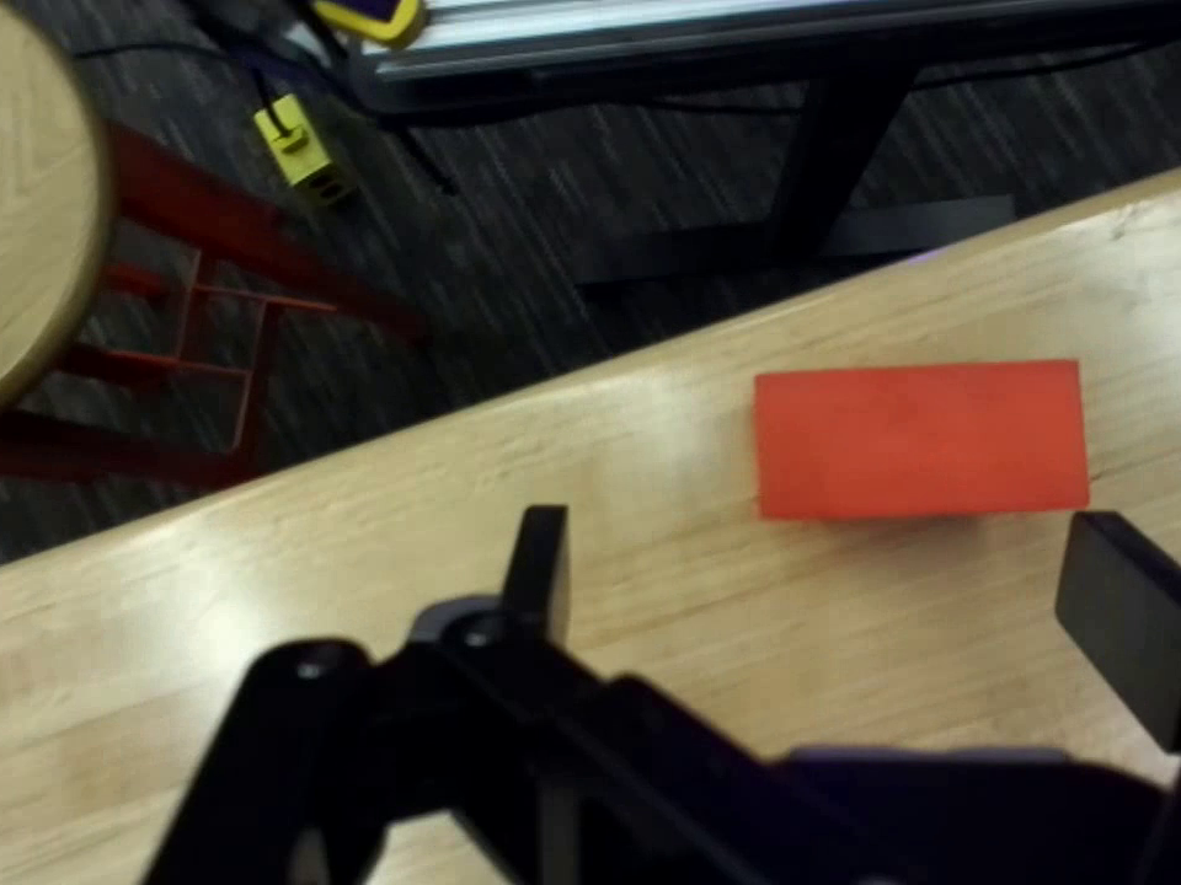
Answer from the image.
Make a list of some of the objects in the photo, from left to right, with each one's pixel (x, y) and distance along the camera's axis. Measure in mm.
yellow power connector: [298, 151]; 1274 mm
red rectangular block: [1003, 436]; 224 mm

